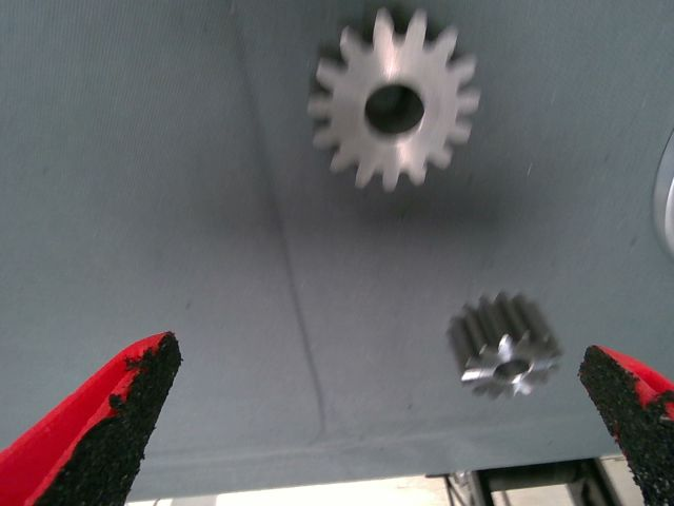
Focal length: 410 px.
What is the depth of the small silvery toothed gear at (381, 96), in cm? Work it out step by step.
Actual size ≈ 4.4 cm
Edges: (317, 80), (463, 117)
Apparent size = sqrt((463 - 317)^2 + (117 - 80)^2) = 151 px
Depth = focal length * actual size / apparent size = 410 * 4.4 / 151 = 11.9 cm
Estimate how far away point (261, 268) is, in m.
0.155
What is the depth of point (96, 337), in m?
0.173
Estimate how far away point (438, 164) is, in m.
0.132
